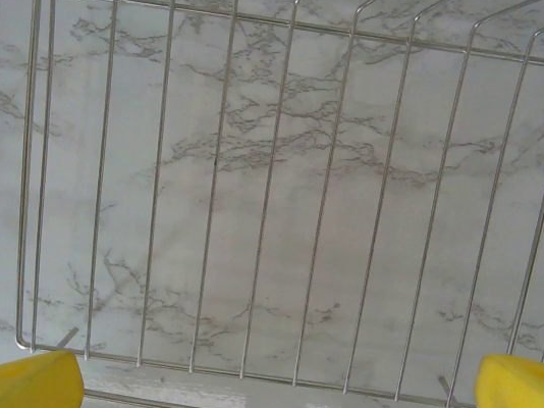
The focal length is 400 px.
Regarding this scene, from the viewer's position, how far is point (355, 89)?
234mm

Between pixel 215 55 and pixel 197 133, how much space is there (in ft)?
0.149

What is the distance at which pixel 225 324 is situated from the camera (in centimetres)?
24.9

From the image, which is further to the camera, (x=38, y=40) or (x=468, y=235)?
(x=468, y=235)

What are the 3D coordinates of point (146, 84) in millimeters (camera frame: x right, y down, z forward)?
(-73, -70, 236)

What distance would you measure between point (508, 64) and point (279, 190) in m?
0.151

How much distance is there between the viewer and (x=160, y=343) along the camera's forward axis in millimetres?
251

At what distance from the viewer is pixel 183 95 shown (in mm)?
236

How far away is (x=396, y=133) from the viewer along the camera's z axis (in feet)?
0.774

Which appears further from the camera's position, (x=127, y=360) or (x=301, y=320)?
(x=301, y=320)

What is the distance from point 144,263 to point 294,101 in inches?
5.27

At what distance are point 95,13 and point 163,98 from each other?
0.225 feet

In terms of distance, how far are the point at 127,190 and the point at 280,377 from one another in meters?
0.147

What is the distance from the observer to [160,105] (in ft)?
0.778

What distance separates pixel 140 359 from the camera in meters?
0.232

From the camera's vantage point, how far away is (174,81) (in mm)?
236

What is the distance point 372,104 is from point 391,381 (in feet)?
0.569

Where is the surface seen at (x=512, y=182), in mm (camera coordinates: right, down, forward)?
(144, -13, 237)

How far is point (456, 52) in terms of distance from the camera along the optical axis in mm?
221

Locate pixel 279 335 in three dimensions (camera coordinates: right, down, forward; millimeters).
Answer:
(5, 82, 249)

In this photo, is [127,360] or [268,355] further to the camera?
[268,355]
